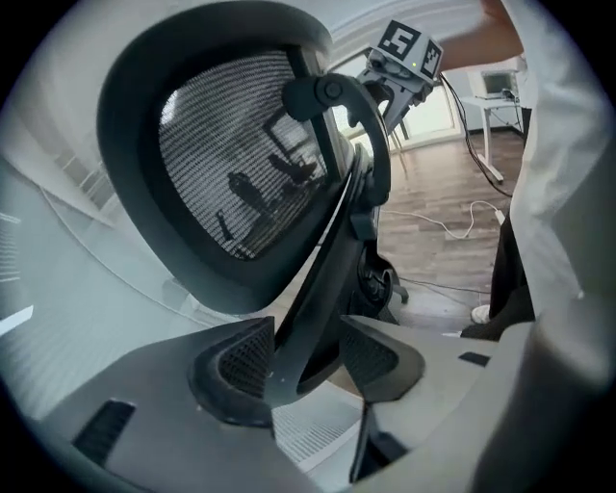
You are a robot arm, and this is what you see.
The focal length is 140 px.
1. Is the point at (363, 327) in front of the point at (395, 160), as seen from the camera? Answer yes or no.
yes
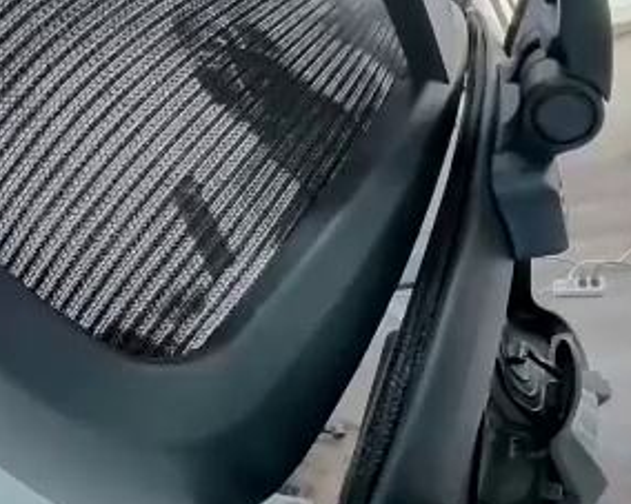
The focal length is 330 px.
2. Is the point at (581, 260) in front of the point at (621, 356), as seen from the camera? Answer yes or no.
no
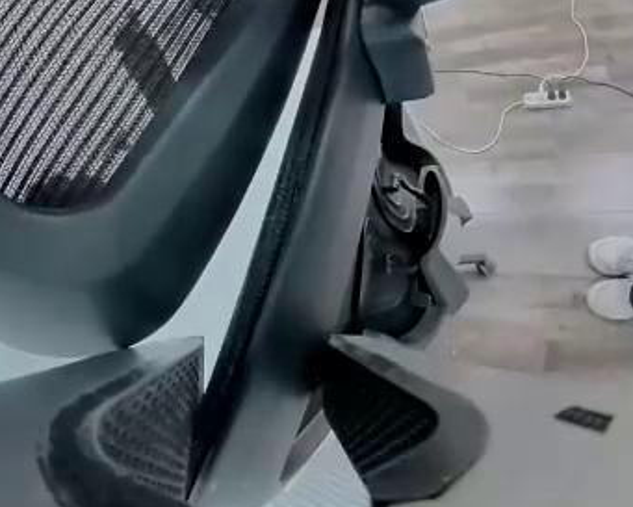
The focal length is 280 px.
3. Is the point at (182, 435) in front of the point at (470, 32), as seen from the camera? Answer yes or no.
yes
